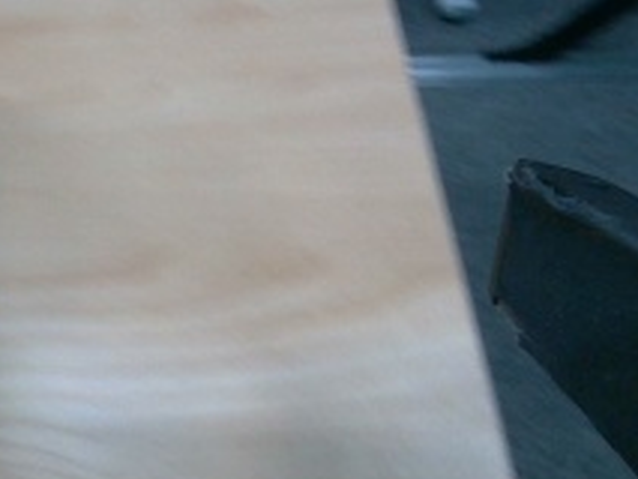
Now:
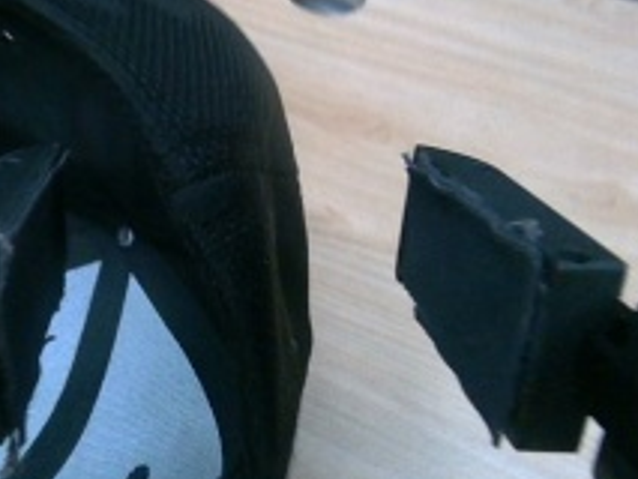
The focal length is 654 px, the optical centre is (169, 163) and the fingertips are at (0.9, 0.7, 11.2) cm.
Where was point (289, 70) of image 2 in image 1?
out of view
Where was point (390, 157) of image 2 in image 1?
[41, 44]
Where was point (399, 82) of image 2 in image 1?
out of view
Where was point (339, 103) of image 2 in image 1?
out of view
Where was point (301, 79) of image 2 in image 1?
out of view
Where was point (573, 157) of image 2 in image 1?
out of view
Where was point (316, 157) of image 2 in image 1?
out of view
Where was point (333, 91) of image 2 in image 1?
out of view
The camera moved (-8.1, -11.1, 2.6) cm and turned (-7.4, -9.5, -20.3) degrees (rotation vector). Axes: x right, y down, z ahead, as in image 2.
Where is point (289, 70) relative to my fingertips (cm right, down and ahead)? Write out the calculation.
Match in image 1: out of view, so can't triangulate
Estimated depth ≈ 34.9 cm
Right of the camera = (x - centre x) * depth / focal length = (289 - 169) * 34.9 / 654 = 6.4 cm
Down from the camera = (y - centre y) * depth / focal length = (70 - 163) * 34.9 / 654 = -5.0 cm
From the fingertips = (right, down, depth) - fingertips = (6.4, -5.0, 34.9) - (0.9, 0.7, 11.2) = (5.5, -5.7, 23.7) cm
If I closed now, would that point be between the fingertips? no
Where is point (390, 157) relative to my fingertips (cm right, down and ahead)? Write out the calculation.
Match in image 1: (41, 44)
Lens distortion: small
Corrected for the turn = (41, 44) rotated by (7.4, 9.5, 20.3) degrees = (211, -61)
Parallax in y = -61 - 157 = -218 px
Pixels from centre = -61 - 163 = -224 px
Depth = (focal length * move down - pixels from centre * move ahead) / parallax = (654 * (-11.1) - (-224) * 2.6) / (-218) = (-7259.4 - (-582.4)) / (-218) = -6677 / (-218) = 30.6 cm
Right of the camera = (x - centre x) * depth / focal length = (390 - 169) * 30.6 / 654 = 10.3 cm
Down from the camera = (y - centre y) * depth / focal length = (157 - 163) * 30.6 / 654 = -0.3 cm
From the fingertips = (right, down, depth) - fingertips = (10.3, -0.3, 30.6) - (0.9, 0.7, 11.2) = (9.4, -1.0, 19.4) cm
If I closed now, would that point be between the fingertips? no
